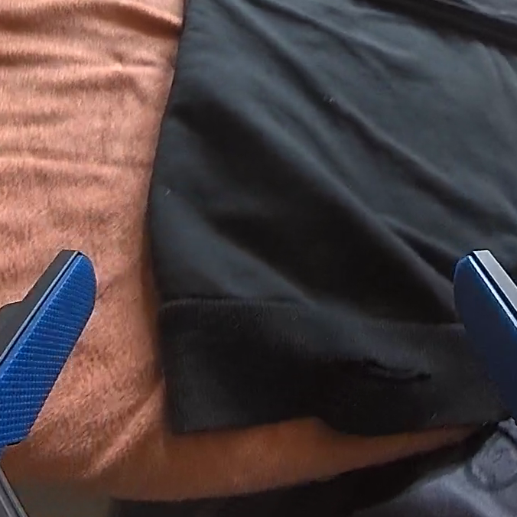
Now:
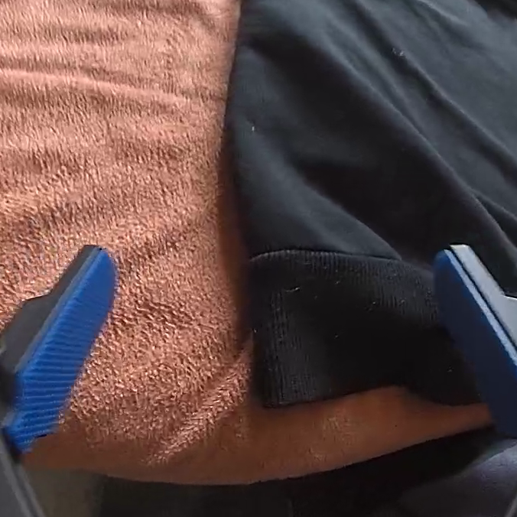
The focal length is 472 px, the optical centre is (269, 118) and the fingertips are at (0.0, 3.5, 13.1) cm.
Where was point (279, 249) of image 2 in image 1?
[181, 299]
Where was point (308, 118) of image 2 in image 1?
[224, 177]
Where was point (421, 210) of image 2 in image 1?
[336, 254]
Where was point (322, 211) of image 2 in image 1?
[229, 262]
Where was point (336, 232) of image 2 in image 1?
[240, 281]
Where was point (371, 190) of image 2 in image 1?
[284, 238]
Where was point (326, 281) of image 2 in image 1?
[225, 325]
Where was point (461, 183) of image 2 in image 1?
[383, 223]
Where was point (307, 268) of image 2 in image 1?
[206, 314]
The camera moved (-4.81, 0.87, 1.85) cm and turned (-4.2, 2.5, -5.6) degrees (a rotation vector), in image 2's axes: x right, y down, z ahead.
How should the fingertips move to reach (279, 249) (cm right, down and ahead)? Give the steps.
Same point in image 1: (181, 299)
Lens distortion: large, but it has little effect on this depth
With the camera's turn undone = (181, 299) rotated by (4.2, -2.5, 5.6) degrees = (147, 252)
Shift in x = 147 − 279 = -132 px
Pixels from centre = 147 − 269 = -122 px
Depth = (focal length × move right − pixels from centre × move ahead) ÷ shift = (472 × (-4.81) − (-122) × 1.85) ÷ (-132) = (-2270.32 − (-225.7)) ÷ (-132) = -2044.62 ÷ (-132) = 15.5 cm
Right of the camera = (x − centre x) × depth ÷ focal length = (279 − 269) × 15.5 ÷ 472 = 0.3 cm
Down from the camera = (y − centre y) × depth ÷ focal length = (249 − 118) × 15.5 ÷ 472 = 4.3 cm
From the fingertips = (right, down, depth) − fingertips = (0.3, 4.3, 15.5) − (0.0, 3.5, 13.1) = (0.3, 0.8, 2.4) cm
Between the fingers? no
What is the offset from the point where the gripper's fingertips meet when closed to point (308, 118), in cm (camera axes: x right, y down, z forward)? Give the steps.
Same point in image 1: (224, 177)
Lens distortion: small
With the camera's turn undone = (224, 177) rotated by (4.2, -2.5, 5.6) degrees = (200, 137)
Shift in x = 200 − 308 = -108 px
Pixels from centre = 200 − 269 = -69 px
Depth = (focal length × move right − pixels from centre × move ahead) ÷ shift = (472 × (-4.81) − (-69) × 1.85) ÷ (-108) = (-2270.32 − (-127.65)) ÷ (-108) = -2142.67 ÷ (-108) = 19.8 cm
Right of the camera = (x − centre x) × depth ÷ focal length = (308 − 269) × 19.8 ÷ 472 = 1.6 cm
Down from the camera = (y − centre y) × depth ÷ focal length = (118 − 118) × 19.8 ÷ 472 = 0.0 cm
From the fingertips = (right, down, depth) − fingertips = (1.6, 0.0, 19.8) − (0.0, 3.5, 13.1) = (1.6, -3.5, 6.7) cm
Between the fingers? no
